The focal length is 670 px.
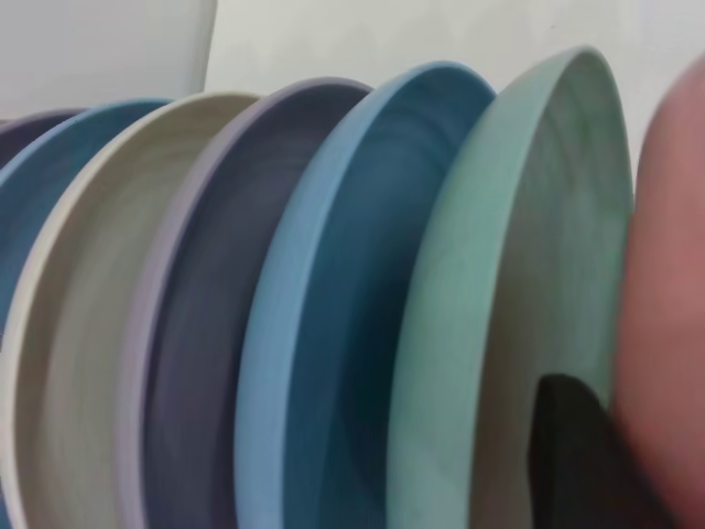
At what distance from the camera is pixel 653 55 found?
1.030 feet

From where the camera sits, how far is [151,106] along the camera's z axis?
22.9 centimetres

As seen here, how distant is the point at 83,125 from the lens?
0.702ft

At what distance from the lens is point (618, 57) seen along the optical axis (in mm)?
320

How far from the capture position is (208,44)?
42.5cm

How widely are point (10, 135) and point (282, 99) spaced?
0.337ft

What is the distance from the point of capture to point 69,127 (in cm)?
21.0

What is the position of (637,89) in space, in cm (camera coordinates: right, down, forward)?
(12.8, -8.5, 31.5)

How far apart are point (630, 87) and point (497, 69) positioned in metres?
0.07

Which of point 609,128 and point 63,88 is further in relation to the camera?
point 63,88

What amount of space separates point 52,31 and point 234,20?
0.351 feet

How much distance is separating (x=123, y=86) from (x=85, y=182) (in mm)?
240

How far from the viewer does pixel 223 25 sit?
422 mm

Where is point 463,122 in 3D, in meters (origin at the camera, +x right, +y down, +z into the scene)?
(0.034, -0.050, 0.226)

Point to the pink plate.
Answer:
[672, 298]

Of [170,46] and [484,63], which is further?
[170,46]

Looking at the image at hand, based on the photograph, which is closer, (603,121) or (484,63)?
(603,121)

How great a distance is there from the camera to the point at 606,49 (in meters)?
0.32

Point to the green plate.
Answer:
[517, 310]
